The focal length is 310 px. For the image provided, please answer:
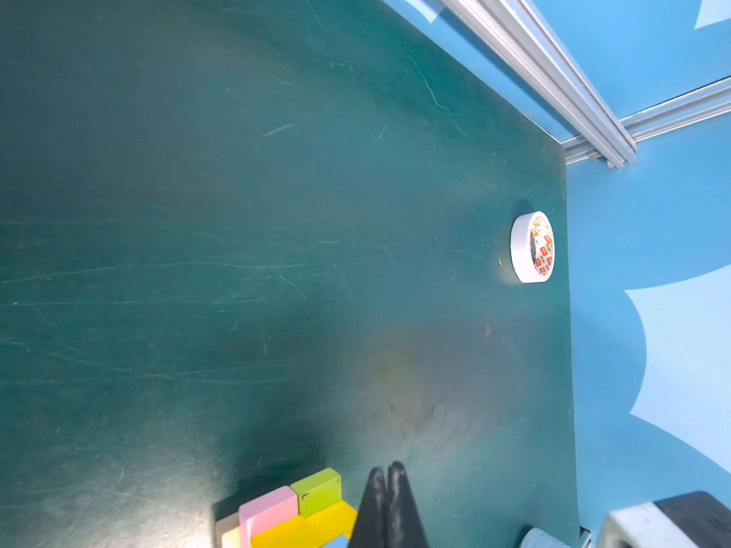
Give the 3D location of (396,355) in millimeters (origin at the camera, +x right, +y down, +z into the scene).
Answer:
(29, 70, 270)

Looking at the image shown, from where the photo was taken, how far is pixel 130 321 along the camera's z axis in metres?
0.16

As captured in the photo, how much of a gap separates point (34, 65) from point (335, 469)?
26.2 centimetres

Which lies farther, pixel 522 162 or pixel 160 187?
pixel 522 162

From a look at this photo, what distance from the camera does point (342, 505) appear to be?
0.19 m

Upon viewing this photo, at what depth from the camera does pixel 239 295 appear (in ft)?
0.64

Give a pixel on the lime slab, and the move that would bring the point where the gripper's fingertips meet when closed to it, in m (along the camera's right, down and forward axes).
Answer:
[317, 489], offset (-0.035, 0.066, 0.095)

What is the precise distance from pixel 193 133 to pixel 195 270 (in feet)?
0.24

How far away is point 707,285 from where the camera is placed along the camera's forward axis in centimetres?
46.2

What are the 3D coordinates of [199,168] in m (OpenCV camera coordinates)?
(-0.093, -0.055, 0.189)

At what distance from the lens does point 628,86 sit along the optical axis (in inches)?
17.66

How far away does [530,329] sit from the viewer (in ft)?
1.44

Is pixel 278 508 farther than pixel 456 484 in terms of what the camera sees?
No

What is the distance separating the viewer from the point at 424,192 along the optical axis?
0.31 meters

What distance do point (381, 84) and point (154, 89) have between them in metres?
0.17

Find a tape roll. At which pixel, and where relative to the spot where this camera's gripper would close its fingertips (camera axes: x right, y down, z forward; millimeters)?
[532, 247], offset (233, -93, 335)

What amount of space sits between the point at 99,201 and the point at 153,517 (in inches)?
5.94

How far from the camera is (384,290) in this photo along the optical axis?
0.27 metres
